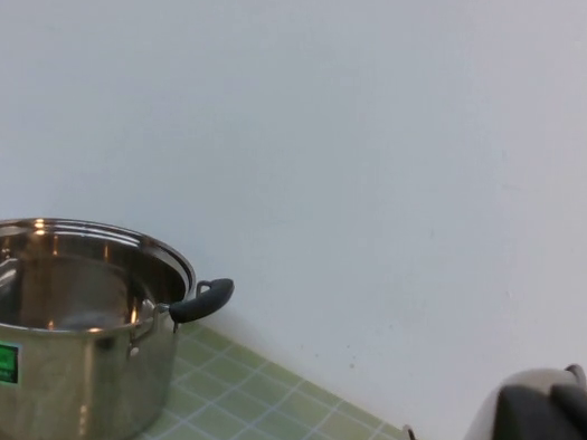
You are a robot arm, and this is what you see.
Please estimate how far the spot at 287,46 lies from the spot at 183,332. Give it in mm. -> About 341mm
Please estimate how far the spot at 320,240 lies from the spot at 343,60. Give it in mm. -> About 173mm
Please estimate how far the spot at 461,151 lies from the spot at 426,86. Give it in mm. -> About 62mm
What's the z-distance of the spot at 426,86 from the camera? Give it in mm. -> About 582mm
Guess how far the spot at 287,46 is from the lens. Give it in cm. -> About 64.4cm
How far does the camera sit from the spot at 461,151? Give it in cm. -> About 57.8cm
